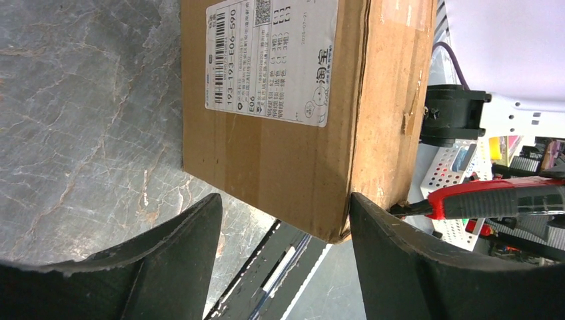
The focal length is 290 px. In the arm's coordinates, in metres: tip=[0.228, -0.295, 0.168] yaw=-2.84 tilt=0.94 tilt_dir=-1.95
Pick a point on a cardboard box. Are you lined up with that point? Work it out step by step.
Cardboard box: at (289, 163)
Going straight down, the gripper lands at: (172, 155)
Error right in the picture ≈ 0.010 m
Error up in the picture ≈ 0.016 m (measured parallel to the ground, though from here the point appears below the landing spot)
Picture right, in the arm's axes = (cos(yaw), sin(yaw)) = (cos(-2.84), sin(-2.84)) = (-0.955, -0.297)
Picture up, in the arm's axes = (-sin(yaw), cos(yaw)) = (0.297, -0.955)
Move = error right * picture right + error up * picture up = 0.010 * (-0.955, -0.297) + 0.016 * (0.297, -0.955) = (-0.005, -0.018) m
Goal = tip + move = (0.228, -0.295) + (-0.005, -0.018) = (0.223, -0.313) m
Length of the move = sqrt((-0.005)^2 + (-0.018)^2) = 0.019 m
Lined up (within 0.02 m)? 0.019 < 0.02, so yes
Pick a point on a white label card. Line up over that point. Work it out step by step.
White label card: at (269, 37)
Going straight down, the gripper lands at: (172, 155)
Error right in the picture ≈ 0.012 m
Error up in the picture ≈ 0.083 m
Picture right, in the arm's axes = (cos(yaw), sin(yaw)) = (cos(-2.84), sin(-2.84)) = (-0.955, -0.297)
Picture up, in the arm's axes = (-sin(yaw), cos(yaw)) = (0.297, -0.955)
Move = error right * picture right + error up * picture up = 0.012 * (-0.955, -0.297) + 0.083 * (0.297, -0.955) = (0.013, -0.083) m
Goal = tip + move = (0.228, -0.295) + (0.013, -0.083) = (0.241, -0.378) m
Length of the move = sqrt(0.013^2 + (-0.083)^2) = 0.084 m
Lined up before moving (within 0.02 m)? 0.084 >= 0.02, so no
